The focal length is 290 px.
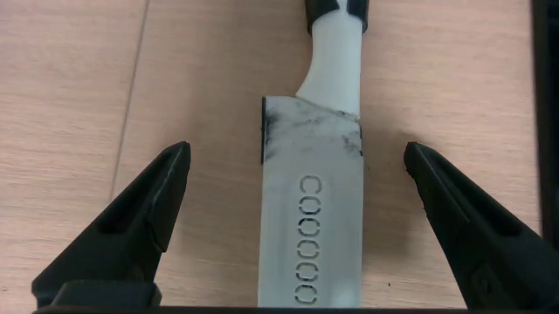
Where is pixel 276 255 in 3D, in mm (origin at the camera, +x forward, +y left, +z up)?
(122, 1, -42)

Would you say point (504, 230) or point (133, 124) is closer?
point (504, 230)

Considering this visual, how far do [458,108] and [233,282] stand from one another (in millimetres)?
144

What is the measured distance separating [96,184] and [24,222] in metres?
0.039

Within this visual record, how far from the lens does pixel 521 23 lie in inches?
6.18

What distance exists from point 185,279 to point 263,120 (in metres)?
0.085

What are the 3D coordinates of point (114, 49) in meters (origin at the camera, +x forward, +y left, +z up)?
(0.160, 0.091, 0.060)

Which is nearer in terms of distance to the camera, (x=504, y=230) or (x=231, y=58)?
(x=504, y=230)

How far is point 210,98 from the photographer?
0.153 meters

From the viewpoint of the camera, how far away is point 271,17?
0.529 feet

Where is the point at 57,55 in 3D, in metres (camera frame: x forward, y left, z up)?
(0.160, 0.124, 0.057)

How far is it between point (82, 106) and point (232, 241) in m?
0.109

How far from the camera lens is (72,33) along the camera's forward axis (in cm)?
16.2

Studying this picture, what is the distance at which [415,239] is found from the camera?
13.8 cm

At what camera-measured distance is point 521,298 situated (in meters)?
0.065

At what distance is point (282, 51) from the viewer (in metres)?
0.157

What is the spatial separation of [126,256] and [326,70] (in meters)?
0.111

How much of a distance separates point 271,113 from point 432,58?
96 millimetres

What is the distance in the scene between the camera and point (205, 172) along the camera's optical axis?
145 millimetres

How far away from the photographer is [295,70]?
15.5 centimetres
